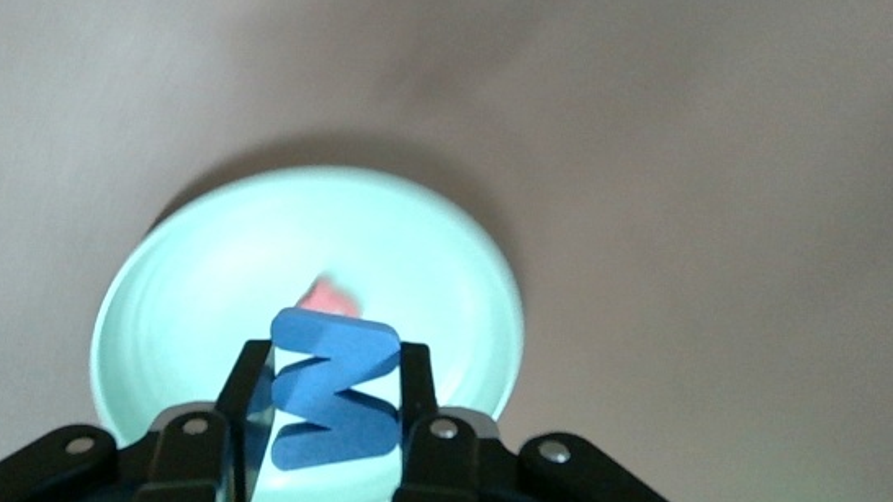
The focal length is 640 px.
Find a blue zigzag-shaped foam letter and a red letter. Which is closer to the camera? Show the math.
Blue zigzag-shaped foam letter: pixel (331, 401), depth ≈ 14.3 cm
Red letter: pixel (327, 295), depth ≈ 30.1 cm
Depths: 14.3 < 30.1
Closer to the camera: blue zigzag-shaped foam letter
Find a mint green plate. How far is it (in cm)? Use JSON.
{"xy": [174, 300], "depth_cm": 29.4}
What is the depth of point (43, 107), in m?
0.263
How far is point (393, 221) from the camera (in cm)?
29.1
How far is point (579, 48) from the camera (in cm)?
28.4
